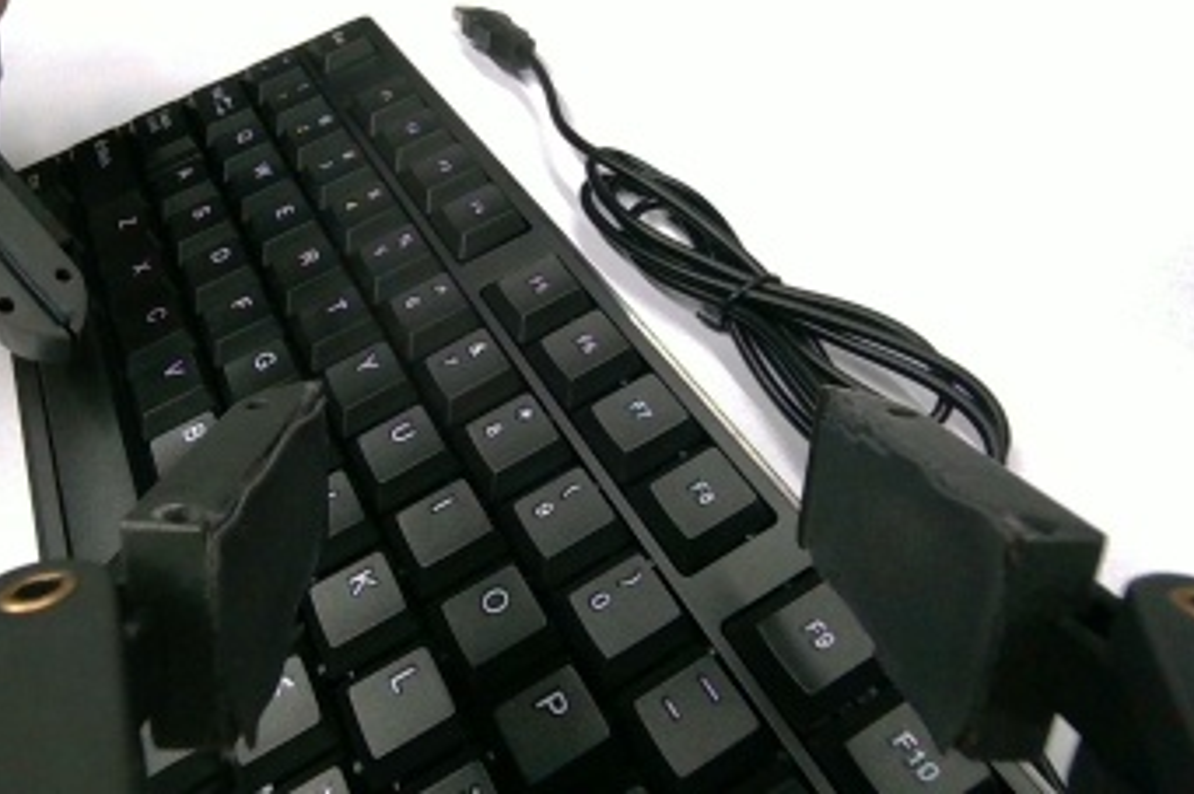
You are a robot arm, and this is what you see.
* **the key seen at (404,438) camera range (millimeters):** 146
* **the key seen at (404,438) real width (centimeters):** 1.5
